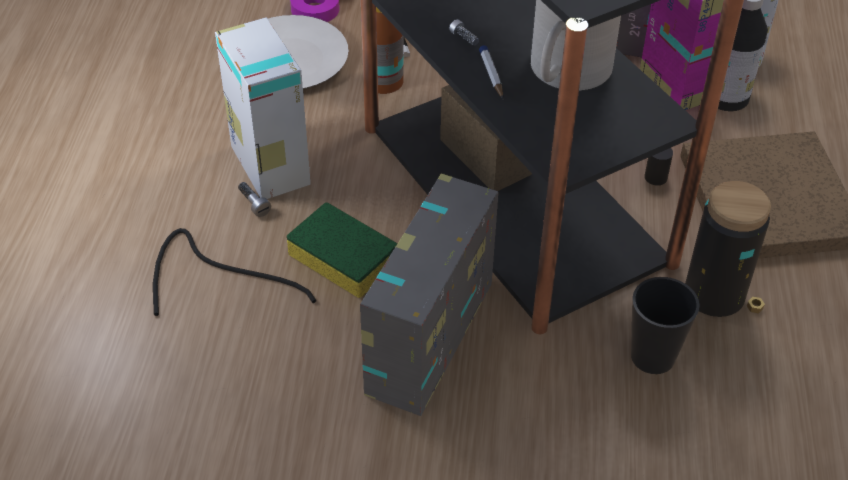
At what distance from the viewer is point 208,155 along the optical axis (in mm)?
1547

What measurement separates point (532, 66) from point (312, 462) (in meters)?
0.477

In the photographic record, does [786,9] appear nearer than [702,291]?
No

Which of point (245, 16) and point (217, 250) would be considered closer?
point (217, 250)

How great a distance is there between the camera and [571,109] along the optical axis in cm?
112.1

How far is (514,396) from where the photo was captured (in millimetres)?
1303

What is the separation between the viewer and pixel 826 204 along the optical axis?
4.809ft

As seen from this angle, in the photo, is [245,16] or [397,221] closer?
[397,221]

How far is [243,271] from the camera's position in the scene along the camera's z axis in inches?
55.53

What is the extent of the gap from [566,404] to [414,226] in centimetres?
24.6

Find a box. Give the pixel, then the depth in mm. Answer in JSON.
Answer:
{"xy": [788, 186], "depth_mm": 1486}

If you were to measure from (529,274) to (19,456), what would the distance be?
0.577 metres

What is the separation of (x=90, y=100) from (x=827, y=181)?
0.933 m

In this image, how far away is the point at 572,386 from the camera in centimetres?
131.2

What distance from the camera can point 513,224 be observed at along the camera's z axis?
1.459 meters

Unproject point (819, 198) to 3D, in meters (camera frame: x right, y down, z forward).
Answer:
(0.469, -0.049, 1.473)

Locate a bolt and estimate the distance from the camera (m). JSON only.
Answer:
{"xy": [256, 202], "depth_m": 1.462}

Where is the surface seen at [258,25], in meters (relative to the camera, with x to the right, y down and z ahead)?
(-0.191, -0.248, 1.434)

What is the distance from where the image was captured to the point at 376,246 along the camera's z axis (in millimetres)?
1401
